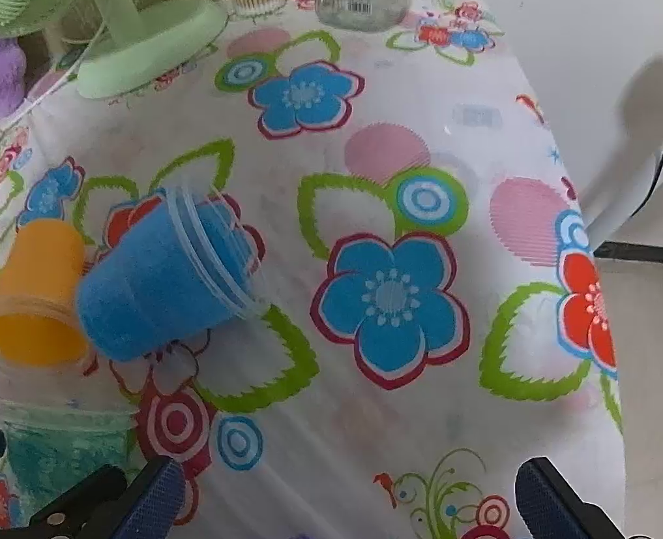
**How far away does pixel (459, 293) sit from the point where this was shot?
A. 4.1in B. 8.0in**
B

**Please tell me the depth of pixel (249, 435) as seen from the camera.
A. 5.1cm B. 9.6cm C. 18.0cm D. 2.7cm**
C

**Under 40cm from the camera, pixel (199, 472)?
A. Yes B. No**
A

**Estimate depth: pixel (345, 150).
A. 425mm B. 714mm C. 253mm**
C

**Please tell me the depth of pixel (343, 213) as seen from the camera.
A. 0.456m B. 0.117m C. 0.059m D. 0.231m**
D

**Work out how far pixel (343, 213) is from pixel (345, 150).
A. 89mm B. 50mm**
B

